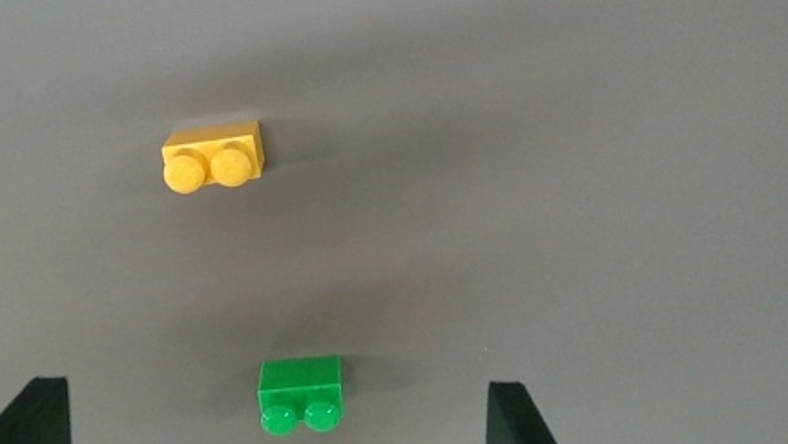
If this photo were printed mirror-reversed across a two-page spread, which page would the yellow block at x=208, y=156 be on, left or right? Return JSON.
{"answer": "right"}
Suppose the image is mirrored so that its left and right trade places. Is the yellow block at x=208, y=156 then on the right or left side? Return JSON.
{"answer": "right"}
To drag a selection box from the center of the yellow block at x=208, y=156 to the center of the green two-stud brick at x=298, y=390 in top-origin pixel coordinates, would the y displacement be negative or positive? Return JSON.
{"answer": "positive"}
